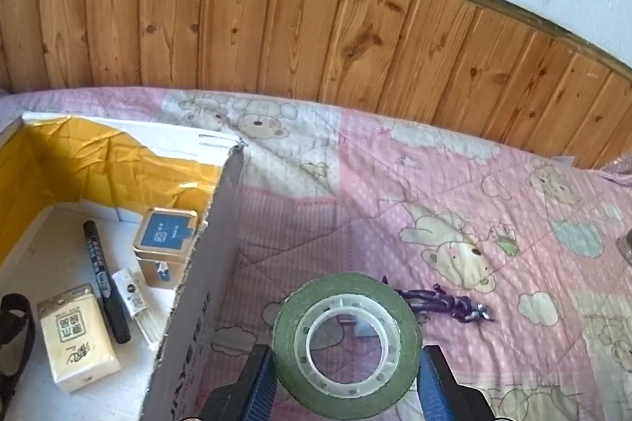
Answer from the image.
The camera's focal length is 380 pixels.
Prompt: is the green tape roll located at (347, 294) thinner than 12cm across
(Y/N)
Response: Y

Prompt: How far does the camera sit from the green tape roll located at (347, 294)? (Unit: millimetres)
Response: 123mm

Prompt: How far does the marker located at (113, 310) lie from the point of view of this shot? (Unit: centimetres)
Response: 26.2cm

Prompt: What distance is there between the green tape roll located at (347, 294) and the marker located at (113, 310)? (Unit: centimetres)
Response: 23.3cm

